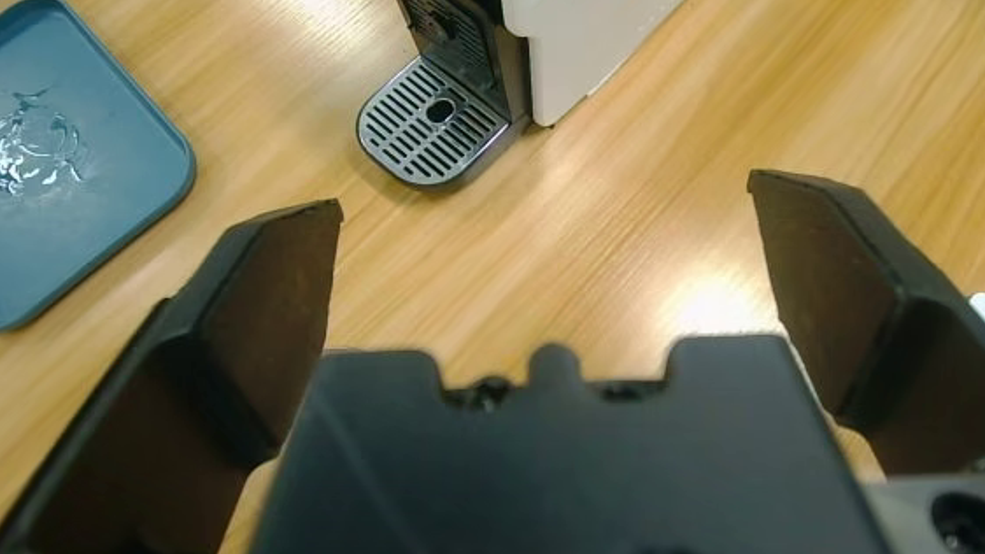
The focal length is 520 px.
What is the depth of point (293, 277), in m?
0.100
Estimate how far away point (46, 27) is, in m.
0.391
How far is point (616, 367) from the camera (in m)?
0.309
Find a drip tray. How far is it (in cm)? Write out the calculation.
Location: (426, 127)
Edges: (391, 173), (461, 85)
Apparent span = sqrt((461 - 391)**2 + (173 - 85)**2) = 112 px
Real span ~ 7.5 cm
Depth = focal length * real span / apparent span = 520 * 7.5 / 112 = 34.8 cm
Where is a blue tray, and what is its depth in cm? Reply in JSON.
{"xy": [79, 163], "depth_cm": 35.2}
